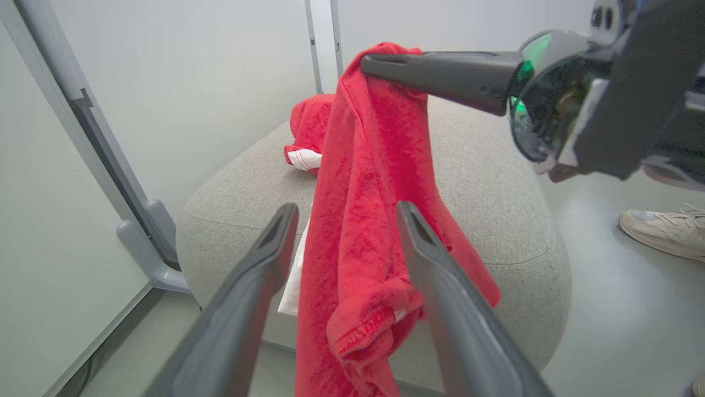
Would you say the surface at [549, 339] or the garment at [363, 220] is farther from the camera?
surface at [549, 339]
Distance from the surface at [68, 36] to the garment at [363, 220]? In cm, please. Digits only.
64.6
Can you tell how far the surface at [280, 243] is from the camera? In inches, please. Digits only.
3.4
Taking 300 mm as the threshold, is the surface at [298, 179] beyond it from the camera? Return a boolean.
true
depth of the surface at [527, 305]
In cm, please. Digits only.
26.0
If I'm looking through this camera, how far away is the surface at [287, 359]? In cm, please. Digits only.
52.3
